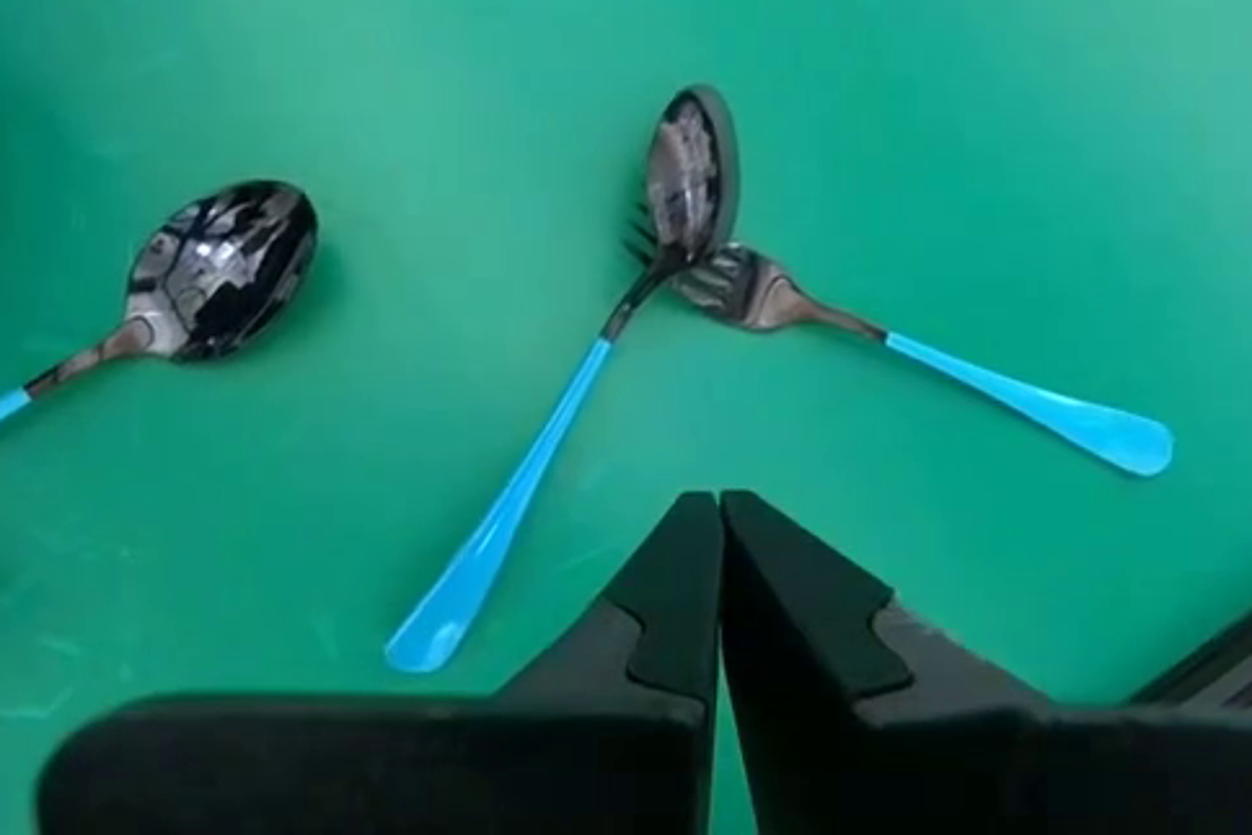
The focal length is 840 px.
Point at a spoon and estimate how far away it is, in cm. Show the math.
Pixel: (689, 158)
Opposite edges: (443, 663), (728, 112)
Apparent size = sqrt((728 - 443)**2 + (663 - 112)**2) = 620 px
Actual size ~ 18.9 cm
Distance from the camera = focal length * actual size / apparent size = 840 * 18.9 / 620 = 25.6 cm
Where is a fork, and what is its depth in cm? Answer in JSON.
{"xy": [741, 288], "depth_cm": 26.7}
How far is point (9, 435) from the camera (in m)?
0.230
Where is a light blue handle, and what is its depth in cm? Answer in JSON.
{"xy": [422, 642], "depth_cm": 24.0}
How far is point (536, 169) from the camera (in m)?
0.267
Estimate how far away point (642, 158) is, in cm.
27.3
